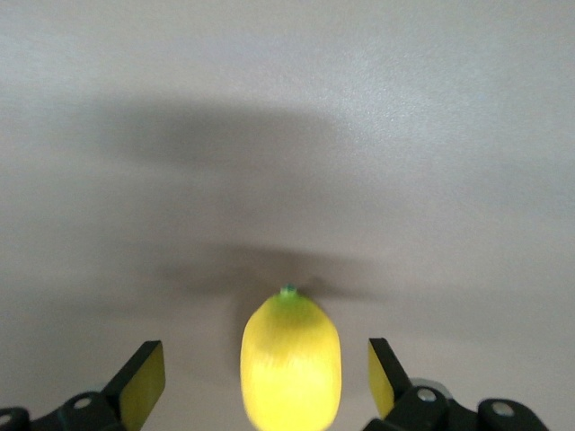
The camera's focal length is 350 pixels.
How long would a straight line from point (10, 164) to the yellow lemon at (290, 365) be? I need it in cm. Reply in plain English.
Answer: My estimate is 20.8 centimeters.
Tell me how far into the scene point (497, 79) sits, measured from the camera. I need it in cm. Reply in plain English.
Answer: Approximately 18.8 centimeters.
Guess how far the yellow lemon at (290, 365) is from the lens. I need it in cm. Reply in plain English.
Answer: It's roughly 17.9 centimeters from the lens.
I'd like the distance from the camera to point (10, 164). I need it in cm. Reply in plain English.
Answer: 21.3 centimeters from the camera.
